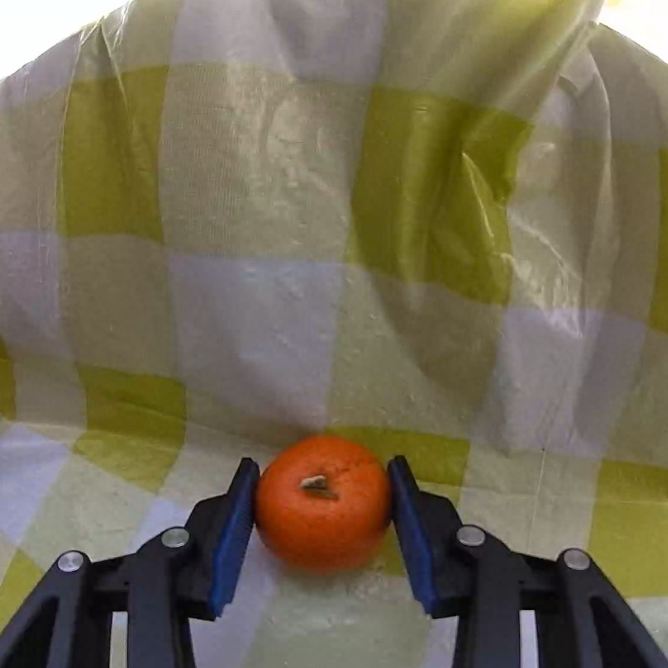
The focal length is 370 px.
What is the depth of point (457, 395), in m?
0.106
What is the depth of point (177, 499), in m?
0.130
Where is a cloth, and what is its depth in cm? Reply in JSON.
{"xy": [450, 229], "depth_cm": 8.2}
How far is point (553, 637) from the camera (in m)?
0.050
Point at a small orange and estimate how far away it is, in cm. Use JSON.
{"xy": [321, 513], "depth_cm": 9.4}
